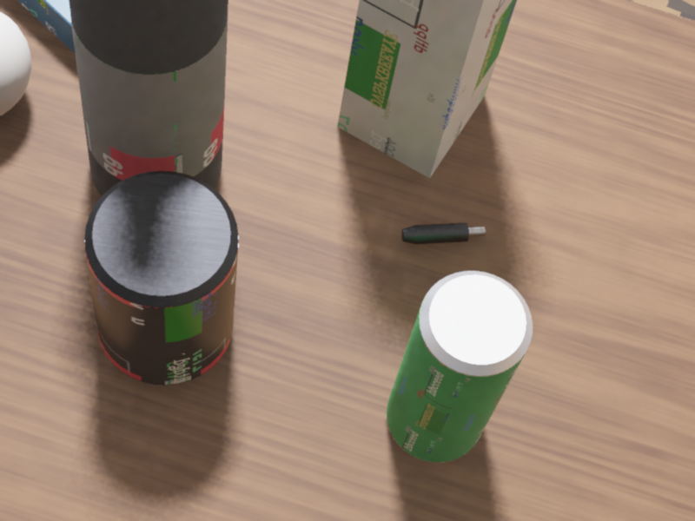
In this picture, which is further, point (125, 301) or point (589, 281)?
point (589, 281)

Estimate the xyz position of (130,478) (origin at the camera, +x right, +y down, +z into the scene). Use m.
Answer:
(-0.113, 0.114, 0.750)

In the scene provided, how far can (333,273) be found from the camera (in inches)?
32.05

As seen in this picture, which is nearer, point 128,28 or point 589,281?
point 128,28

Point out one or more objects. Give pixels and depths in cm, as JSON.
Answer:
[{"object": "plug", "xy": [440, 233], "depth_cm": 82.0}]

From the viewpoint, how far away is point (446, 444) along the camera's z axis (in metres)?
0.74

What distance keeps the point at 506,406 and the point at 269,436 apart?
13.1 centimetres

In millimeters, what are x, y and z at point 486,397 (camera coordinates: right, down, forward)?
(66, 65, 683)

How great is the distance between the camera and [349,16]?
89.3cm

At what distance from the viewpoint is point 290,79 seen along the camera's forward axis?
34.19 inches

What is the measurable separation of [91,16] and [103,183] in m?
0.16

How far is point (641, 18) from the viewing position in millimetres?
914

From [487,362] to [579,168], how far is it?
0.24 meters

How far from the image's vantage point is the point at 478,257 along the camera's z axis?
827mm

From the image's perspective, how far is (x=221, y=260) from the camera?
0.69 m

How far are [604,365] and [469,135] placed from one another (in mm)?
162

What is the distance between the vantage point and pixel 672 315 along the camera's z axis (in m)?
0.82

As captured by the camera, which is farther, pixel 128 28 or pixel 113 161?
pixel 113 161
